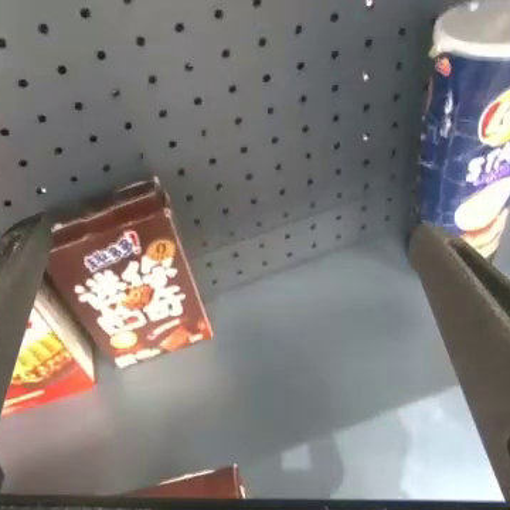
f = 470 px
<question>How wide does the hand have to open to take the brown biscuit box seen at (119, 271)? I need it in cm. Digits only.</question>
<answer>9.3</answer>
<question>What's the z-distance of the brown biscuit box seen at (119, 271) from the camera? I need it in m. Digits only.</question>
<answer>0.330</answer>
